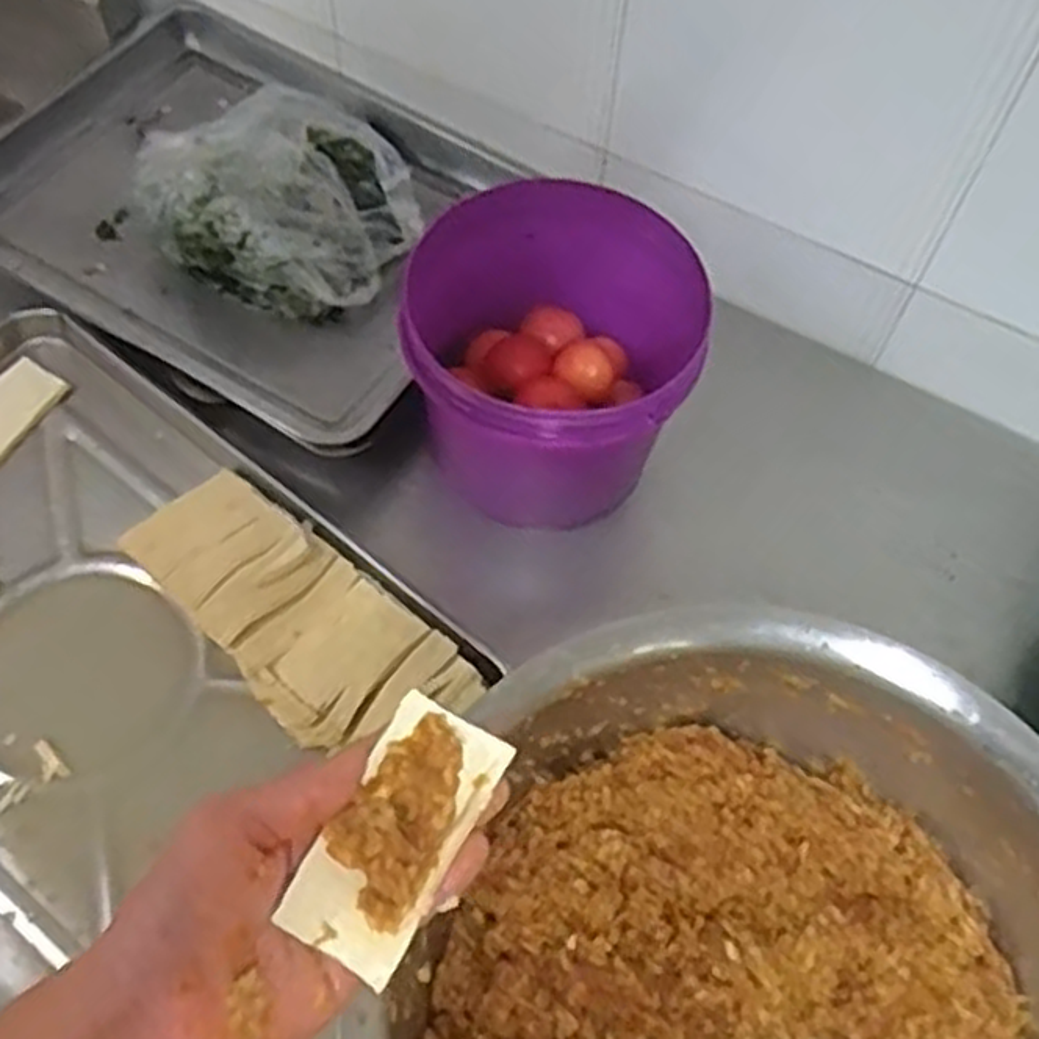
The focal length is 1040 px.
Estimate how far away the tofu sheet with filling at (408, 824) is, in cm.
44.6
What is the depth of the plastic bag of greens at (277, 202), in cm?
95.1
